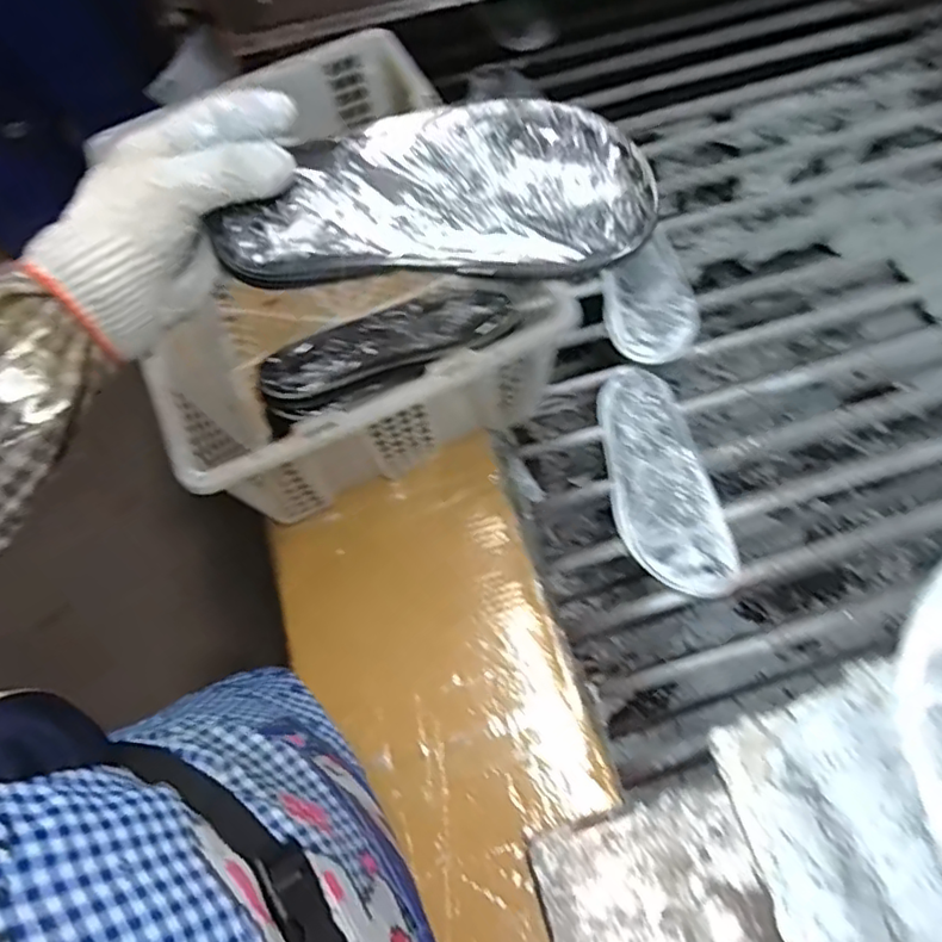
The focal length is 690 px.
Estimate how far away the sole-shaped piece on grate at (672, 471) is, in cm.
70.0
